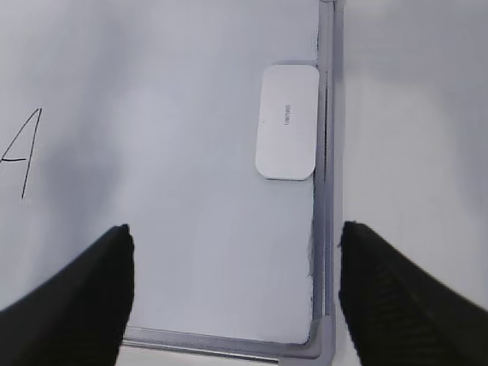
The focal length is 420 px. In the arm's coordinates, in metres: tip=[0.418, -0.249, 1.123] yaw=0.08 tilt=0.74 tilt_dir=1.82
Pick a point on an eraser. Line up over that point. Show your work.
Eraser: at (288, 121)
Going straight down, the gripper lands at: (278, 281)
Offset right in the image ≈ 0.019 m
Offset up in the image ≈ 0.160 m
Image right, in the arm's axes = (cos(yaw), sin(yaw)) = (cos(0.08), sin(0.08)) = (0.997, 0.080)
Image up, in the arm's axes = (-sin(yaw), cos(yaw)) = (-0.080, 0.997)
Move = offset right · image right + offset up · image up = 0.019 · (0.997, 0.080) + 0.160 · (-0.080, 0.997) = (0.006, 0.161) m
Goal = tip + move = (0.418, -0.249) + (0.006, 0.161) = (0.424, -0.088) m
Distance to move = √(0.006² + 0.161²) = 0.161 m
Lined up before moving (within 0.02 m)? 0.161 ≥ 0.02, so no
